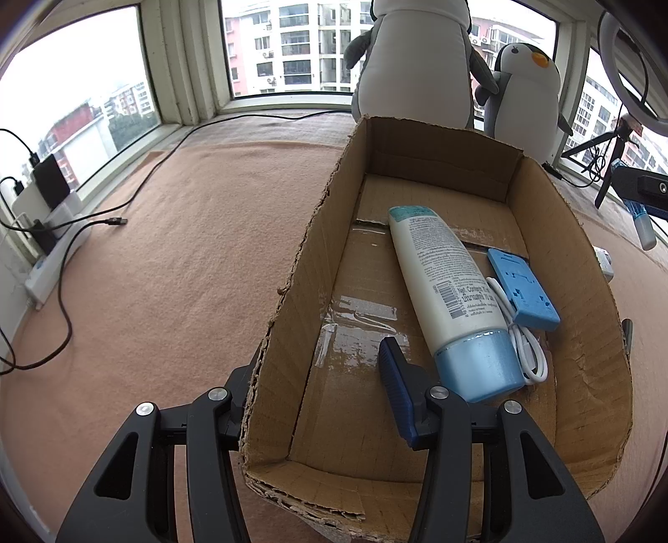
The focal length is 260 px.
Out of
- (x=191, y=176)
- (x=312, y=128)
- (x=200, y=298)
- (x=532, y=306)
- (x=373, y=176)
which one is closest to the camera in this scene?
(x=532, y=306)

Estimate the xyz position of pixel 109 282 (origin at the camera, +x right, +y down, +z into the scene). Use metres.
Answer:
(-0.196, 0.004, 0.166)

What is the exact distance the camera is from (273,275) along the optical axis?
167mm

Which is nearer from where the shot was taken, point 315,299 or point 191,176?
point 315,299

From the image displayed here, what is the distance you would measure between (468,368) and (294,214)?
0.169 m

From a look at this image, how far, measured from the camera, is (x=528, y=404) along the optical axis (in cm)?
10.0

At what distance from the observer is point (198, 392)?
4.69 inches

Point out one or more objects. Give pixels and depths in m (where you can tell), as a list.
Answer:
- cardboard box (292,301): 0.089 m
- coiled white cable (526,351)
- blue flat holder (522,288): 0.126 m

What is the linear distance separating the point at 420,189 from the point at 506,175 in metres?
0.094

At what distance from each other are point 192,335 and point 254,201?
13.2cm

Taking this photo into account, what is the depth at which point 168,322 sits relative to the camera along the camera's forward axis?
145mm

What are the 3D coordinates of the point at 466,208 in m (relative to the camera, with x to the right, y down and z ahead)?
(0.123, -0.063, 0.203)

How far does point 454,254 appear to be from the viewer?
0.132 m

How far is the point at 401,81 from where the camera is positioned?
24.3 cm

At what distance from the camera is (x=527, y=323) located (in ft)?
0.364

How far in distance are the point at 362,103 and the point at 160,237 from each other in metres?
0.299

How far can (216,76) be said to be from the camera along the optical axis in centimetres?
35.8

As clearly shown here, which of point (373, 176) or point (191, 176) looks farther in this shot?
point (191, 176)
